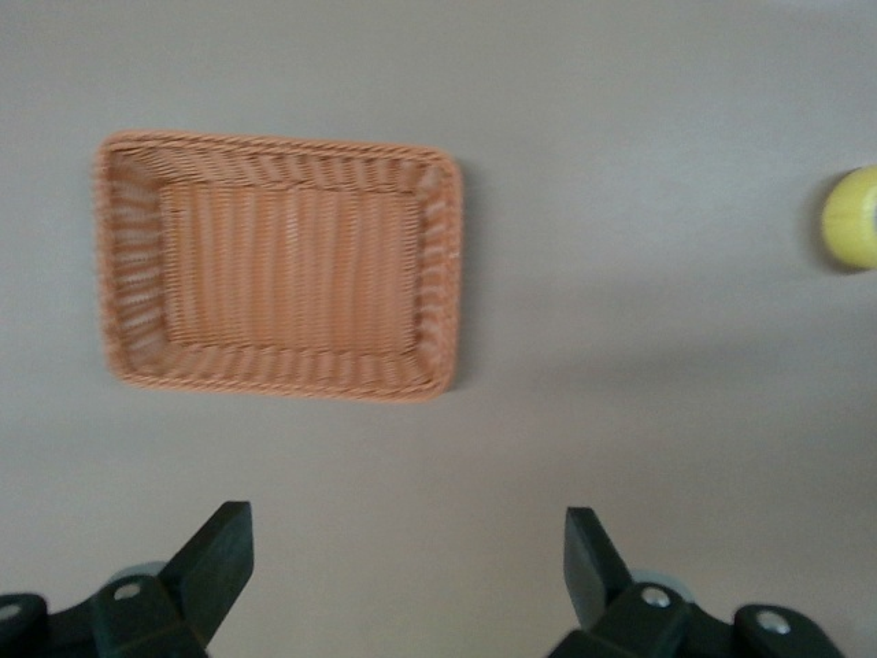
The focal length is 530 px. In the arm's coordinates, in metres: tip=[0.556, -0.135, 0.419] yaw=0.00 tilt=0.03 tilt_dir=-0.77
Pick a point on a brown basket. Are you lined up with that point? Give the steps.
Brown basket: pixel (446, 273)
Going straight down, the gripper lands at: (424, 352)
Offset right in the image: about 0.023 m
Offset up in the image: about 0.082 m
Image right, in the arm's axes = (cos(yaw), sin(yaw)) = (cos(0.00), sin(0.00)) = (1.000, 0.000)
Image up, in the arm's axes = (-sin(yaw), cos(yaw)) = (0.000, 1.000)
Move = offset right * image right + offset up * image up = 0.023 * (1.000, 0.000) + 0.082 * (0.000, 1.000) = (0.023, 0.082) m
New position = tip + move = (0.556, -0.135) + (0.023, 0.082) = (0.579, -0.053) m
Distance to move = sqrt(0.023^2 + 0.082^2) = 0.085 m
Lined up (within 0.02 m)? 0.085 >= 0.02, so no
